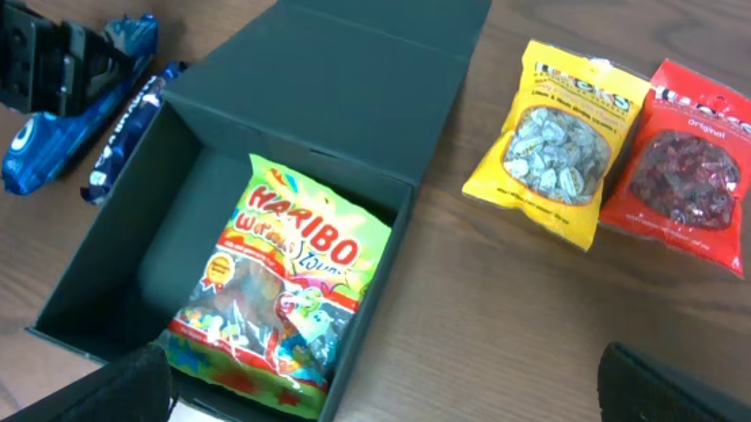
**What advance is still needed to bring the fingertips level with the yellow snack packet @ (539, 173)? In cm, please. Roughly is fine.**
27 cm.

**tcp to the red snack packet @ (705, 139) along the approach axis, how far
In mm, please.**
282 mm.

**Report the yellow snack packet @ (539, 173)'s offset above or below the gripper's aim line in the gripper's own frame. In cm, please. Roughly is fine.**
4 cm down.

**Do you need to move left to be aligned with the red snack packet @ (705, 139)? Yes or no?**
No.

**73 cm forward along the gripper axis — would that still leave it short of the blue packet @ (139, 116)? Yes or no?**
No.

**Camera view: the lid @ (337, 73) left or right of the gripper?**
Left.

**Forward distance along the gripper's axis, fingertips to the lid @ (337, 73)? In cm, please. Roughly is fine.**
32 cm.

